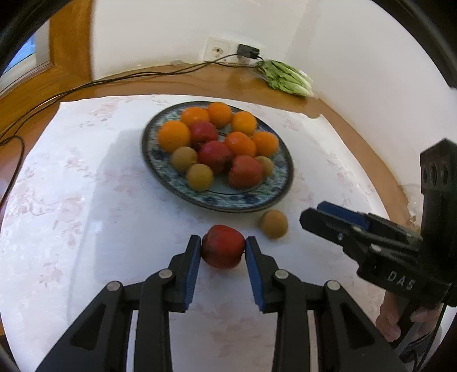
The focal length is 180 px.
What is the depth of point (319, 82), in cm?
53.5
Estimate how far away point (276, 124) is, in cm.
28.4
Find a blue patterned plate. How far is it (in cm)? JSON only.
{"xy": [221, 198], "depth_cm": 16.1}
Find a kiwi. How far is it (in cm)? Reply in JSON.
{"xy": [273, 221], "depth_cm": 14.7}
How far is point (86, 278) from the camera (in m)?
0.096
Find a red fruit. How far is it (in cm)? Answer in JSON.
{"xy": [222, 244], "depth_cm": 10.9}
